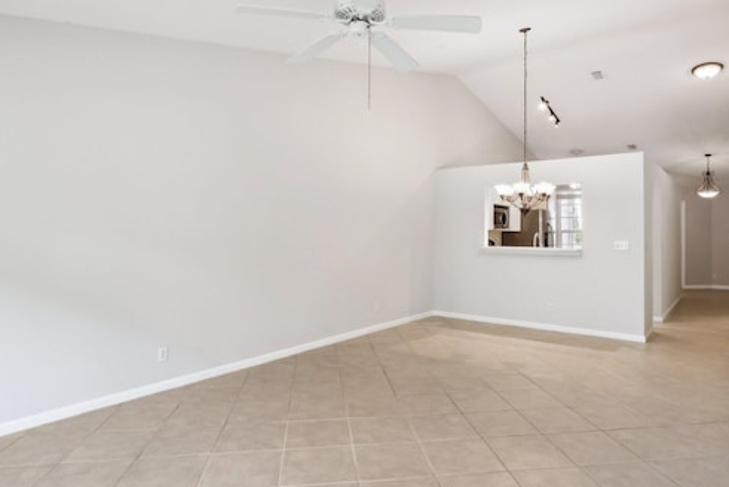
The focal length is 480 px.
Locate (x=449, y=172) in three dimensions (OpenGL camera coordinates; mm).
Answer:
(1292, 1073, -7156)

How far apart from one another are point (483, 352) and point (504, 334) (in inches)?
36.5

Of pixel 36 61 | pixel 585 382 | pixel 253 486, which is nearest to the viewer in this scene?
pixel 253 486

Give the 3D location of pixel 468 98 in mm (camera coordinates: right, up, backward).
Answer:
(1734, 2406, -7798)

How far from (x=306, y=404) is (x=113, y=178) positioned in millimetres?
2405

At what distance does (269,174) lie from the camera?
5.06m

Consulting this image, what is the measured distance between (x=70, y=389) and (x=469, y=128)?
6467mm

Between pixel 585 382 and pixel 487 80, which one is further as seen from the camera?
pixel 487 80

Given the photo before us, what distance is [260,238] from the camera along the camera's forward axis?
4989mm

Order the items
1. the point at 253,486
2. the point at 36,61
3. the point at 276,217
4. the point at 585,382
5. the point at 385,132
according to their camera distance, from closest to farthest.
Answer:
the point at 253,486 < the point at 36,61 < the point at 585,382 < the point at 276,217 < the point at 385,132

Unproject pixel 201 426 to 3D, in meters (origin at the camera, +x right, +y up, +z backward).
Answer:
(-1.16, -1.31, -3.50)

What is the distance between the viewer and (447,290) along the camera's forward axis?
23.7 feet

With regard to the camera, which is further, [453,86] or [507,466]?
[453,86]

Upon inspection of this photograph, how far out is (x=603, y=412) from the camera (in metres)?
3.57

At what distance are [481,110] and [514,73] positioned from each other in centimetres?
124

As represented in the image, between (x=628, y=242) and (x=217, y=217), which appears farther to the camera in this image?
(x=628, y=242)

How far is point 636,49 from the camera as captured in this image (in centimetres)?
565

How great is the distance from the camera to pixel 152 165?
417 cm

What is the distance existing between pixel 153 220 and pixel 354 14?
2.50 meters

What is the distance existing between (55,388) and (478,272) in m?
5.13

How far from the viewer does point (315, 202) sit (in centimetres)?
552

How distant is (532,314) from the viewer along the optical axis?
21.1 ft

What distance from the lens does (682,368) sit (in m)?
4.58
